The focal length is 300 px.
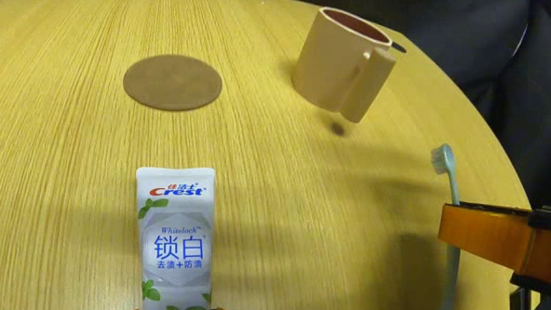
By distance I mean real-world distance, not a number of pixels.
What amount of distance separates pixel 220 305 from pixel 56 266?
0.092m

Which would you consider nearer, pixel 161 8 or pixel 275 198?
pixel 275 198

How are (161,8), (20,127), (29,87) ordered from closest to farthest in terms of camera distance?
1. (20,127)
2. (29,87)
3. (161,8)

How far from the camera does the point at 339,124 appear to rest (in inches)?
10.56

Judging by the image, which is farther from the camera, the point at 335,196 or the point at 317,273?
the point at 335,196

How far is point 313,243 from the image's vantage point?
17.6 centimetres

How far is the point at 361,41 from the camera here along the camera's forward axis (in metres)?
0.218

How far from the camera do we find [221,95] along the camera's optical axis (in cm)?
24.1

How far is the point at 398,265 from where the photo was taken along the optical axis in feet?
0.623

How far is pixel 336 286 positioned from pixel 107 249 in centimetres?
13.7

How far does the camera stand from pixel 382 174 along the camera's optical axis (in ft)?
0.800

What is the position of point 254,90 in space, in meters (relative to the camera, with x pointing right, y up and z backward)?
(-0.016, 0.065, -0.260)

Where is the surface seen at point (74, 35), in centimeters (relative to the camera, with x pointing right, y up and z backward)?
(-20.8, 16.6, -25.2)

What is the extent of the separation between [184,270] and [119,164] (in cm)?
9.9

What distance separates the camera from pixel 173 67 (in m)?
0.248

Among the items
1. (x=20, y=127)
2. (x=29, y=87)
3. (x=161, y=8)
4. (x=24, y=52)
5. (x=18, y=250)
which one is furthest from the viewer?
(x=161, y=8)

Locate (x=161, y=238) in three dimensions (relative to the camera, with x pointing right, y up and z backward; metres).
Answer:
(-0.045, -0.038, -0.107)

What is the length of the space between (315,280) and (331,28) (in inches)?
8.30

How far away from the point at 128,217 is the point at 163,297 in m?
0.066

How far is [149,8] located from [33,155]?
0.303m

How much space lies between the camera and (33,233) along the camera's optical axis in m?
0.115

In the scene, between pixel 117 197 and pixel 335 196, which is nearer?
pixel 117 197

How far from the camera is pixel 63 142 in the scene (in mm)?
161
